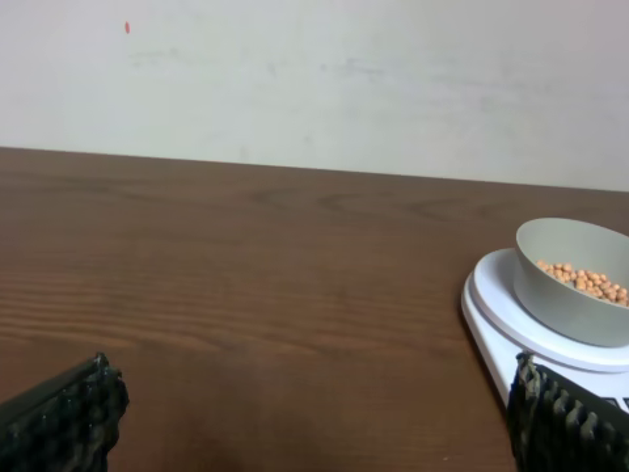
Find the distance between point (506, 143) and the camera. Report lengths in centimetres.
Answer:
61.1 cm
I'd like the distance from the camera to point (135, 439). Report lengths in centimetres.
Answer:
24.8 cm
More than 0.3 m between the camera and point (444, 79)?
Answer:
yes
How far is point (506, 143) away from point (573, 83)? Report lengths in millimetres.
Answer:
113 mm
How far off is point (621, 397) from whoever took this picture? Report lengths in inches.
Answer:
11.1 in
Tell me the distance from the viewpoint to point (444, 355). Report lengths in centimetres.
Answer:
32.8 cm
